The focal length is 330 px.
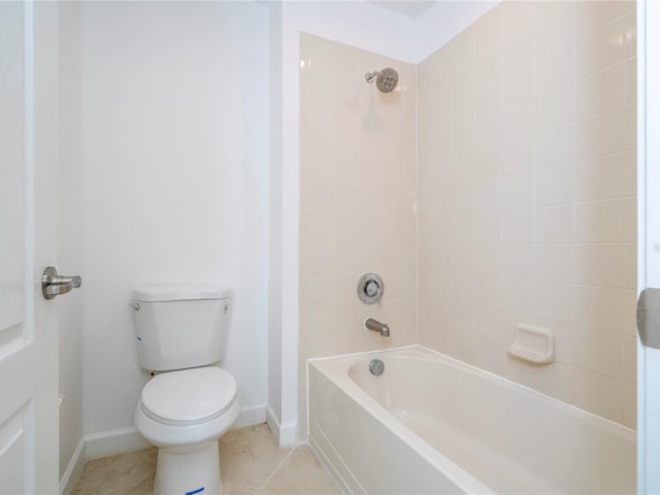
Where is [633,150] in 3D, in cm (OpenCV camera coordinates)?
(93, -30, 102)

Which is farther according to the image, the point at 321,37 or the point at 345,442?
the point at 321,37

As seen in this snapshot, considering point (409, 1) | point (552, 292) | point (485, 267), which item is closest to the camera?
point (552, 292)

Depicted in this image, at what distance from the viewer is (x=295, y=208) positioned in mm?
1630

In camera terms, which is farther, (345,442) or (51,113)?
(345,442)

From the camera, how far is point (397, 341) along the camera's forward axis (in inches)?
73.2

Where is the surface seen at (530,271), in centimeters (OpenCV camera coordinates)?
(80, 9, 131)

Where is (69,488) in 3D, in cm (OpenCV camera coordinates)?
(-102, 94, 125)

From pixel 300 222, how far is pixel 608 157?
1208 millimetres

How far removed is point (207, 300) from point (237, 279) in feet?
0.80

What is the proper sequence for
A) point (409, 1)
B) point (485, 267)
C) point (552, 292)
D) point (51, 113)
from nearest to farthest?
point (51, 113) < point (552, 292) < point (485, 267) < point (409, 1)

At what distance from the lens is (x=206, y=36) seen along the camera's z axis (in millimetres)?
1687

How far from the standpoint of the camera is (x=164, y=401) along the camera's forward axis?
1.15 m

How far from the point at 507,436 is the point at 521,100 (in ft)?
4.45

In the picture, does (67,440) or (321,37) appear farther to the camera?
(321,37)

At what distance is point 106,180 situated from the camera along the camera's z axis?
1515 mm

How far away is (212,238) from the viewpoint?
5.56ft

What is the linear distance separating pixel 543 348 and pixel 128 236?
1866mm

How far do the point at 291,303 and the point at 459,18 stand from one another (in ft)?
5.45

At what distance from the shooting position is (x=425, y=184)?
73.3 inches

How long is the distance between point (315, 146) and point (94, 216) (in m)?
1.10

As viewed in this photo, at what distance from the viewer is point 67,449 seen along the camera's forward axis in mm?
1269

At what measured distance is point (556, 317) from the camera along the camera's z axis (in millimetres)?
1234
